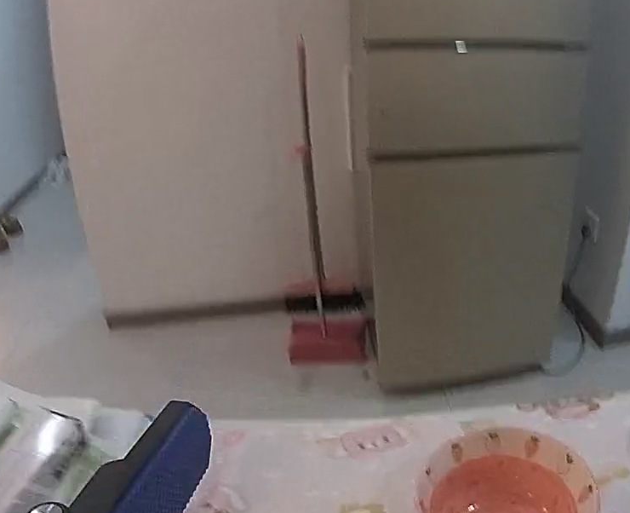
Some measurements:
Please compare pixel (541,413) and the pink bowl at (507,504) and say which is nearer to the camera. Reply in plain English. Pretty sure it's the pink bowl at (507,504).
Along the viewing direction, how far away is pixel (488,23)? Report lengths in feet. Reply in plain English. About 3.3 feet from the camera.
Estimate the extra distance from the camera to pixel (64,176) compared with pixel (328,395). Report lengths in feet. Reply in plain English. Something like 7.2 feet.
If you measured from the camera, how much farther would pixel (318,40) be than pixel (504,188)? Report lengths in feet. Reply in plain English. By about 0.9 feet.
Please tell me the depth of pixel (71,19) as seen from the camera. Report lengths in feet. Reply in plain English. About 4.6 feet.
From the pink bowl at (507,504), how far is pixel (504,188)? Report lengths in feet. Reply in plain English. It's about 3.1 feet.
